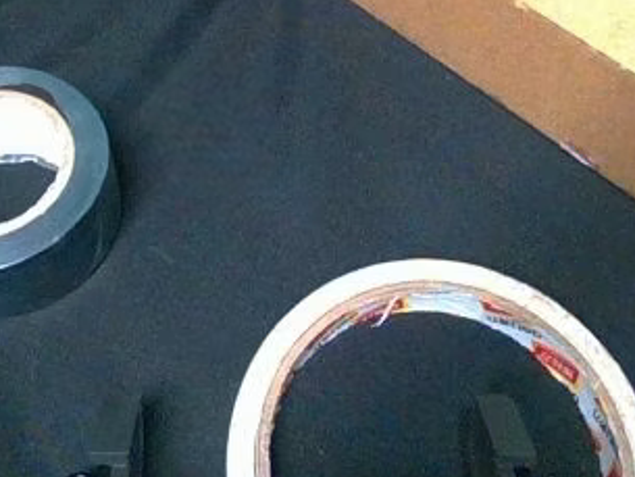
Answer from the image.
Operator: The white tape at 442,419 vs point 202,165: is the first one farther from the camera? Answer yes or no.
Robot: no
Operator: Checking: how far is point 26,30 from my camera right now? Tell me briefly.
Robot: About 24.2 cm from the camera.
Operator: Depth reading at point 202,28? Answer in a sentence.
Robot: The camera is 24.6 cm from point 202,28.
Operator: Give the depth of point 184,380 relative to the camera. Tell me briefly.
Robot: Approximately 19.3 cm.
